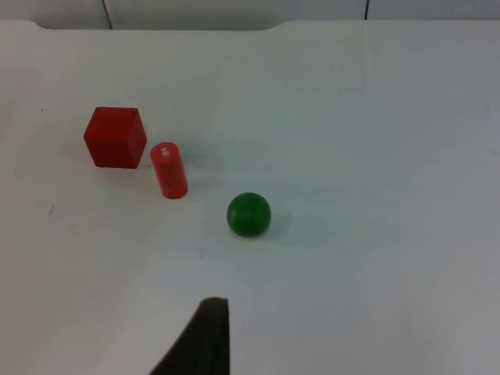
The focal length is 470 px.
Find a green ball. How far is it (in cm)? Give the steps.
Location: (248, 213)
Edge pixels: (248, 192), (248, 237)
Apparent size = 237 - 192 = 45 px
Real size ≈ 4.4 cm
Depth = focal length · real size / apparent size = 470 · 4.4 / 45 = 46.0 cm
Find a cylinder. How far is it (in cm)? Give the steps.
Location: (169, 169)
Edge pixels: (156, 175), (183, 166)
Apparent size = √((183 - 156)² + (175 - 166)²) = 28 px
Real size ≈ 2.8 cm
Depth = focal length · real size / apparent size = 470 · 2.8 / 28 = 47.0 cm
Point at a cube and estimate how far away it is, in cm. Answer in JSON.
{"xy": [114, 136], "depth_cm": 50.8}
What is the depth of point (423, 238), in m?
0.465
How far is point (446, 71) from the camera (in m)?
0.633
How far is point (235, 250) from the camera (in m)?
0.467
